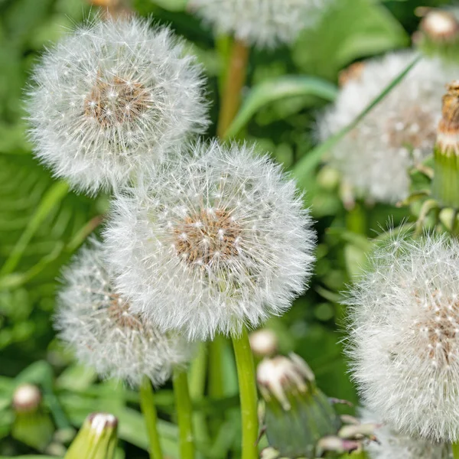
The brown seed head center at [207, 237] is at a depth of 24.1 cm.
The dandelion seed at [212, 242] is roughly 4.1 cm across.
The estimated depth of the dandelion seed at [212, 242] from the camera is 24.1 cm.
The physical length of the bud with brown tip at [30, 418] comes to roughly 1.7 cm.
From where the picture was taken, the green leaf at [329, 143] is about 30.4 cm away.
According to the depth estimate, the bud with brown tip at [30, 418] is 30.8 cm from the camera.
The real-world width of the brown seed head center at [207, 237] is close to 1.3 cm.
